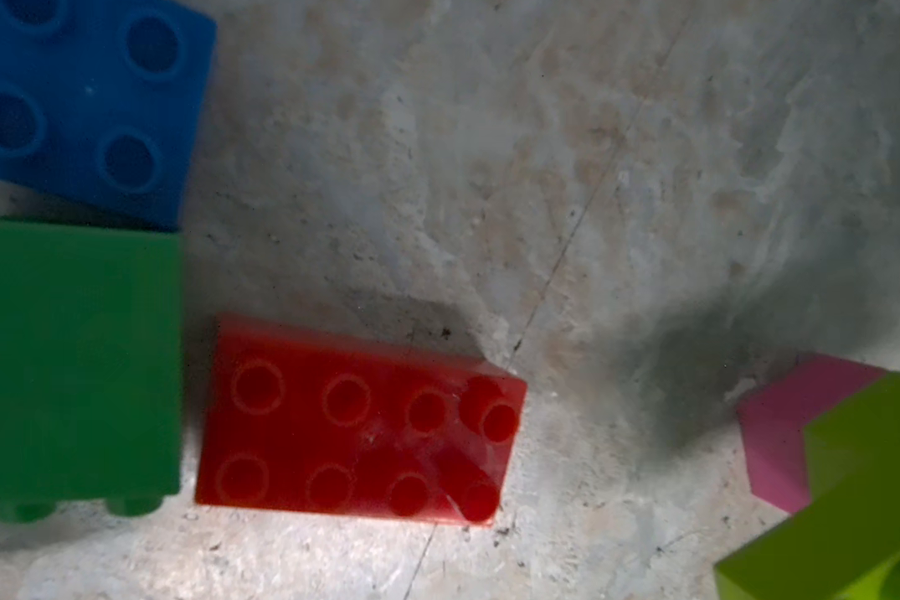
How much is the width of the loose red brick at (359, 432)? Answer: About 3.2 cm
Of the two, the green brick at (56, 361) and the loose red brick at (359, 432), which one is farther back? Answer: The loose red brick
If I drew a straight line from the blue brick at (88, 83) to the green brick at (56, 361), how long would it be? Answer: About 3.9 cm
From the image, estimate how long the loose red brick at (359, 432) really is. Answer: About 6.2 cm
